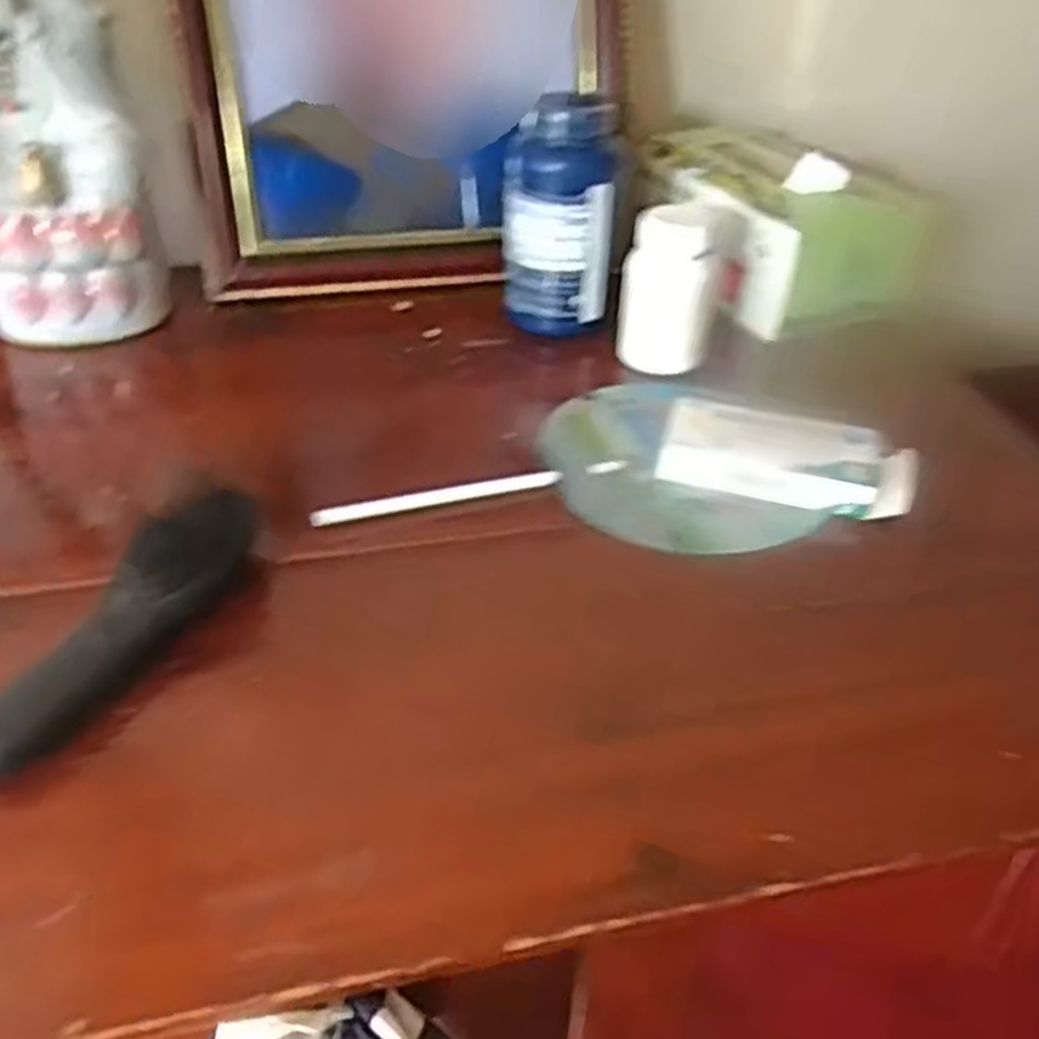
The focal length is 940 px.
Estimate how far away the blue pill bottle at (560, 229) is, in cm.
63.2
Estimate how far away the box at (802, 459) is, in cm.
52.0
